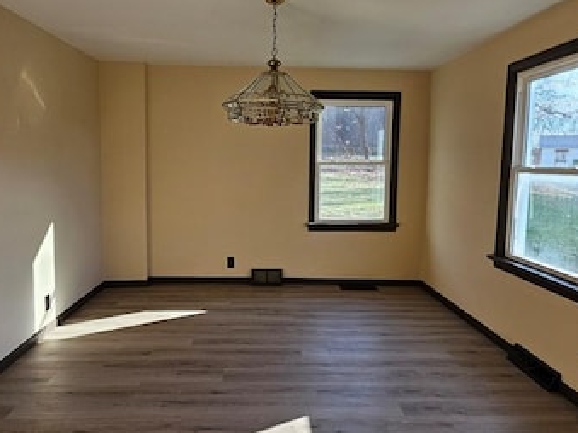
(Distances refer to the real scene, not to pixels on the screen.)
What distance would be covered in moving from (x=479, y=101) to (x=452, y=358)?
2.08m

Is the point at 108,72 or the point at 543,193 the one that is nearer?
the point at 543,193

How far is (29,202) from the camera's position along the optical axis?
317cm

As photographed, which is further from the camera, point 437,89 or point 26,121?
point 437,89

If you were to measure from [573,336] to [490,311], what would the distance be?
0.95 m

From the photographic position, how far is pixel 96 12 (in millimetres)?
2920

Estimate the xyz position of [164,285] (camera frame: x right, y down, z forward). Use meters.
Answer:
(-1.37, 0.75, 4.92)

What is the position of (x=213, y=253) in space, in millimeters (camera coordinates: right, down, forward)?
(-839, 404, 4995)

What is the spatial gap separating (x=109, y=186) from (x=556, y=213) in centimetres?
401

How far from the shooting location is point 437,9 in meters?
2.83

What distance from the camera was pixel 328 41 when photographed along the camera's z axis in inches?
143

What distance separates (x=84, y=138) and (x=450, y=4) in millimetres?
3287

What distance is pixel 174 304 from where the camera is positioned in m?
4.30

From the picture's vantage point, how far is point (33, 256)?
3248 millimetres

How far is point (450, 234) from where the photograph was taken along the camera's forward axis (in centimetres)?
438

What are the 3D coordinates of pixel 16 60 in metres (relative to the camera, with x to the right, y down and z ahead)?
(-1.82, -1.04, 2.96)

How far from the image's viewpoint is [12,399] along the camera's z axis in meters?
2.55

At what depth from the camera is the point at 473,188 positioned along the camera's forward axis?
3933 millimetres

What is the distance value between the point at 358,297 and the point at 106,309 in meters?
2.44

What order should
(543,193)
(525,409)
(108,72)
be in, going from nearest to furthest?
1. (525,409)
2. (543,193)
3. (108,72)

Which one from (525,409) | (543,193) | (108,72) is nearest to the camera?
(525,409)

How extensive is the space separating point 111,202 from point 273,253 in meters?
1.81

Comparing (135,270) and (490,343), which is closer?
(490,343)
